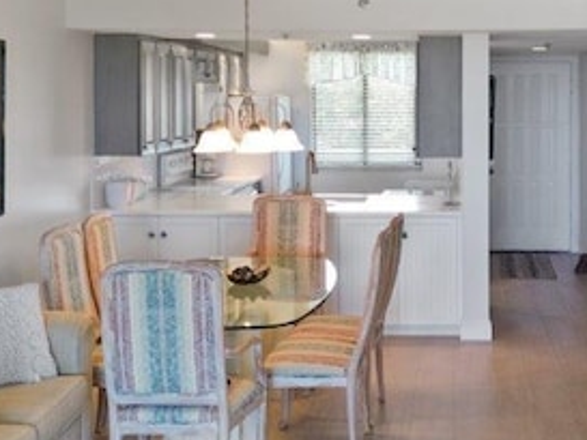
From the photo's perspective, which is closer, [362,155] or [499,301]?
[499,301]

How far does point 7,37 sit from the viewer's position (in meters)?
6.44

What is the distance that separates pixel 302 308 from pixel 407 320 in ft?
9.36

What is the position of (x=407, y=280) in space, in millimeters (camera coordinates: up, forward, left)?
(-396, 7729, -749)

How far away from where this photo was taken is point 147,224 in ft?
25.6

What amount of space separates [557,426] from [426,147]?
259cm

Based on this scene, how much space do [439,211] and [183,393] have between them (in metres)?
3.56

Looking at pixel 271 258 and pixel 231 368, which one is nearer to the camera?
pixel 231 368

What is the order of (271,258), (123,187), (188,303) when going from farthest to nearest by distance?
(123,187)
(271,258)
(188,303)

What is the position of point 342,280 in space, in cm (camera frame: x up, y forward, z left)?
(-40, 776, -33)

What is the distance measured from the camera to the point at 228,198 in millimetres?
8570

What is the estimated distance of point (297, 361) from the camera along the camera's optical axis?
519 cm

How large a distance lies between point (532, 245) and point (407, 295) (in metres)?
4.43

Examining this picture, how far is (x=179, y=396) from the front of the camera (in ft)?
14.7

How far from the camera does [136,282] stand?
4362 mm

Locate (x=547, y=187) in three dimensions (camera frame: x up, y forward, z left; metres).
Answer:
(0.33, 11.79, -2.57)

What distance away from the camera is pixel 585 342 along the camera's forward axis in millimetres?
7560

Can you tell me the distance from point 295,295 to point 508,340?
2761mm

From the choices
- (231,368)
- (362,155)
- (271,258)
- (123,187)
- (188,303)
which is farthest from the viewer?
(362,155)

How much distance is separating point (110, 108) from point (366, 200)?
196cm

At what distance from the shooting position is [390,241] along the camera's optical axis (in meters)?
5.34

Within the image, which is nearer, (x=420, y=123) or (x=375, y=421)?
(x=375, y=421)

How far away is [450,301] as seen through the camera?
770cm
